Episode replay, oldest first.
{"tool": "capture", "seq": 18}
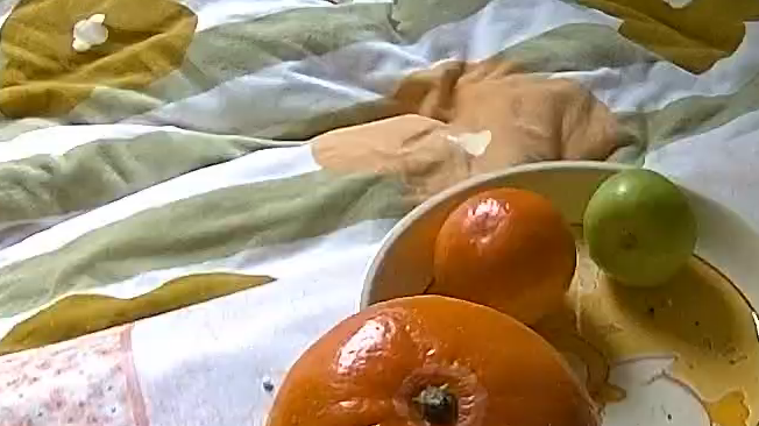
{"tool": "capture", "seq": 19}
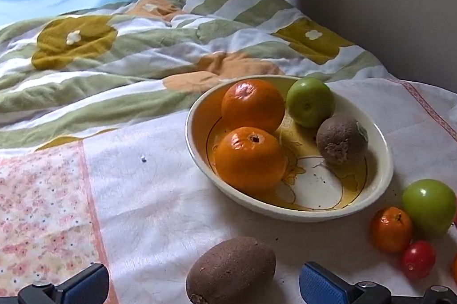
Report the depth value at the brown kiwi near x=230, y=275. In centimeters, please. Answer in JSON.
{"estimate_cm": 20.3}
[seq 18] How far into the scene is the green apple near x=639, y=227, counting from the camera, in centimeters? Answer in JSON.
{"estimate_cm": 37.3}
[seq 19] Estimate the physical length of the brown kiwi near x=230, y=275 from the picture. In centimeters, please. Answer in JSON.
{"estimate_cm": 6.2}
